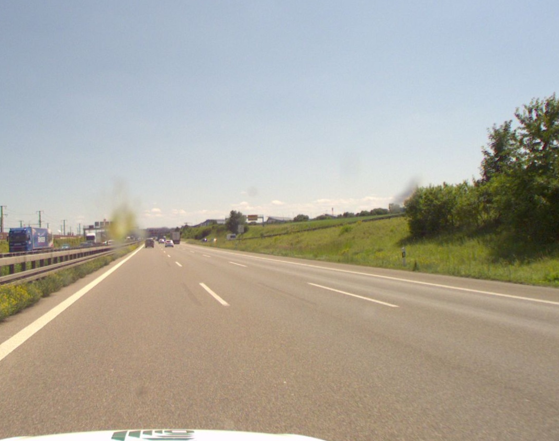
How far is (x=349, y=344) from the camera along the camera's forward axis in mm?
7661

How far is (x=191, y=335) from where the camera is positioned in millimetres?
7914

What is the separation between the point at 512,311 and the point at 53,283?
458 inches

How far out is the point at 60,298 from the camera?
40.8 feet

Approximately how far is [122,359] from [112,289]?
31.7 feet

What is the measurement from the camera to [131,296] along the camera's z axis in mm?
13337

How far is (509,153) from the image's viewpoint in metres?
39.8

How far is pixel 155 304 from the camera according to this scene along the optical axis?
11.6m

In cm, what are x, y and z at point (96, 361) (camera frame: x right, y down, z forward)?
(-229, 175, 595)

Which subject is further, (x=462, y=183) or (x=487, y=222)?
(x=462, y=183)

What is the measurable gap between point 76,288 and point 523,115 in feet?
88.7

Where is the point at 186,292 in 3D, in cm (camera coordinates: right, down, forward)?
(-278, 208, 1461)

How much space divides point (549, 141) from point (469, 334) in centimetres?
2684

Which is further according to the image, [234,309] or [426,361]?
[234,309]

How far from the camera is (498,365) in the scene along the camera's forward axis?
6.75 meters

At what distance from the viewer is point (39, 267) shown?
1682 cm

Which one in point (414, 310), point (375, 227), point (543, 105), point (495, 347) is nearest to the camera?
point (495, 347)

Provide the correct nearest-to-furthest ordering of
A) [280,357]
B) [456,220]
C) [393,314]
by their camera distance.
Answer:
[280,357]
[393,314]
[456,220]

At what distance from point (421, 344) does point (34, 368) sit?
5323 millimetres

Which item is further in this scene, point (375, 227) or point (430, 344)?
point (375, 227)

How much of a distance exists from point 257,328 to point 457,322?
11.9 feet

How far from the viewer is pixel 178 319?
9.50 metres

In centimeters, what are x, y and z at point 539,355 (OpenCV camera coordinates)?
(310, 171, 745)
